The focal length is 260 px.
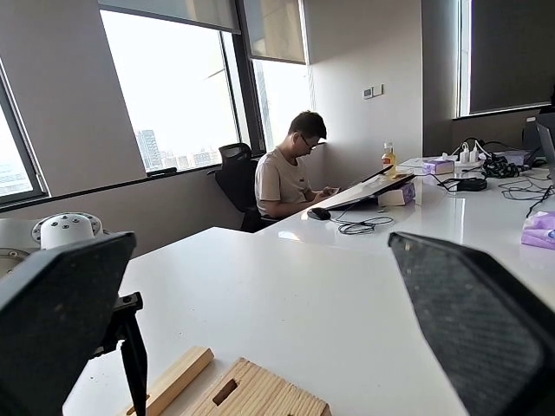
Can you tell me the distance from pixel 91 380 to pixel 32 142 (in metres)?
1.461

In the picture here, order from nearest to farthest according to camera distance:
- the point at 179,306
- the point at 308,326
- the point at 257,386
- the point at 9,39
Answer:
1. the point at 257,386
2. the point at 308,326
3. the point at 179,306
4. the point at 9,39

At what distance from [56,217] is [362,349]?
0.399 m

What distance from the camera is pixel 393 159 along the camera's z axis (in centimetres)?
133.5

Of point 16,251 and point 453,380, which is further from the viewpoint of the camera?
point 16,251

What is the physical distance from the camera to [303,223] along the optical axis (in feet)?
3.132

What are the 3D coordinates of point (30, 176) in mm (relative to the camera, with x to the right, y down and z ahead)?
(-1273, -250, 1390)

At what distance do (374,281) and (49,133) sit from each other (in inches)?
66.34

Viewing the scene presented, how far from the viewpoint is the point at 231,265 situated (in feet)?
2.314

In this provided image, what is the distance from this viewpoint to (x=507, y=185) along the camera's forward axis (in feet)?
3.098

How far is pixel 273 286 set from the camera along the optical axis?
0.568 m

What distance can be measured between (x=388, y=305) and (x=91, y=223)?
0.441 m

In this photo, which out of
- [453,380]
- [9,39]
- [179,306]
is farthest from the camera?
[9,39]

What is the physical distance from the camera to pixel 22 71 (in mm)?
1247

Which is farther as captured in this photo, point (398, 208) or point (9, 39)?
point (9, 39)

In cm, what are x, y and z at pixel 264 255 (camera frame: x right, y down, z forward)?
(-1.7, 8.9, 73.6)

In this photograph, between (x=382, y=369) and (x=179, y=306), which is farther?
(x=179, y=306)

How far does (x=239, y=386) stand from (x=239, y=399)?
17mm

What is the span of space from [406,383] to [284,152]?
1331 mm

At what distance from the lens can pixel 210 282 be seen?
638mm

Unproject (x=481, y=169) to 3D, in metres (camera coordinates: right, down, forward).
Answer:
(0.958, -0.245, 1.196)

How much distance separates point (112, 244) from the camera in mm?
78

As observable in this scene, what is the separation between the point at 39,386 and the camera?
5.4 cm
